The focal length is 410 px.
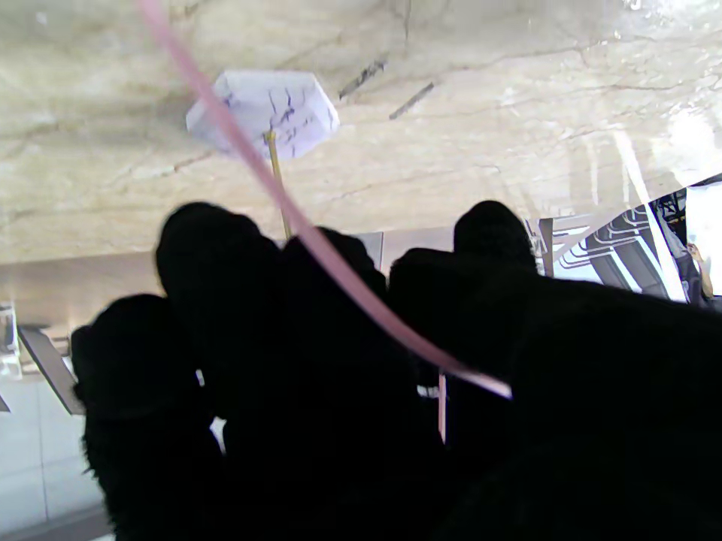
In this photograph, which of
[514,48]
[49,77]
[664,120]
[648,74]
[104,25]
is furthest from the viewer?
[664,120]

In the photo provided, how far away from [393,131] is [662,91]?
0.263 metres

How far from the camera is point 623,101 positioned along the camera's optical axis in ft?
1.225

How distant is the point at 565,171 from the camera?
54.8cm

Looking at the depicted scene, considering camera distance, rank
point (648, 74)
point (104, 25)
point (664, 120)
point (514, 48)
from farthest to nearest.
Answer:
point (664, 120)
point (648, 74)
point (514, 48)
point (104, 25)

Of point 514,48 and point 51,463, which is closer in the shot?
point 514,48

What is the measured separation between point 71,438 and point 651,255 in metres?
1.301

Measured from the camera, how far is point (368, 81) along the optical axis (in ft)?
0.897

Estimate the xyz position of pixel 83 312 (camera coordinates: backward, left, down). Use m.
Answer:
(-0.506, 0.329, 0.050)

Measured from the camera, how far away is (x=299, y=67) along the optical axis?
24.8 cm

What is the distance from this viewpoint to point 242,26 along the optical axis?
0.211 m

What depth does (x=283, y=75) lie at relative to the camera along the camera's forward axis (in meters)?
0.249

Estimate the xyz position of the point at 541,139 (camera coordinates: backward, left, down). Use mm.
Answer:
(-423, -192, -139)

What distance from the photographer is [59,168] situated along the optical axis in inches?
11.92

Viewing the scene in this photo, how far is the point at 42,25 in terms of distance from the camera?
18.9 cm

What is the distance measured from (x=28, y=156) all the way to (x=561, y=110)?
0.421 meters

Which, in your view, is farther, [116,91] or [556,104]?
[556,104]

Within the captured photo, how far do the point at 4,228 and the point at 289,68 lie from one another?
31.0cm

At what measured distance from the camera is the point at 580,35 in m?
0.267

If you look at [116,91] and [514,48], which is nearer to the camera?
[116,91]

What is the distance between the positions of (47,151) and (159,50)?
0.126 metres

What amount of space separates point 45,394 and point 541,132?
23.71 inches

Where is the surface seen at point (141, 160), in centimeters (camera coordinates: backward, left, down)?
(-31.3, 16.2, -8.2)
